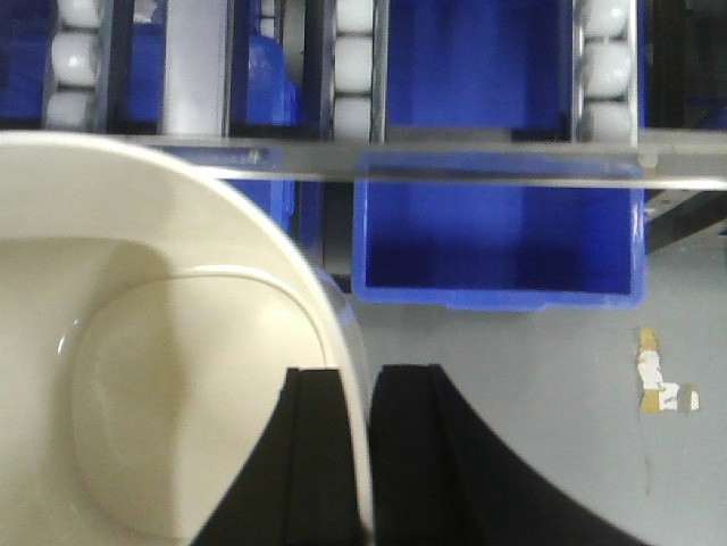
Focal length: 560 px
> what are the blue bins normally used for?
holding and storing items
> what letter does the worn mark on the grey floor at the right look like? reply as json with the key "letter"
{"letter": "L"}
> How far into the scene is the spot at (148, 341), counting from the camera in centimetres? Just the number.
17.5
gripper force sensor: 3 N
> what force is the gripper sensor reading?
the gripper force sensor reads 3 N.
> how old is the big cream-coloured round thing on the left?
can't tell from the photo
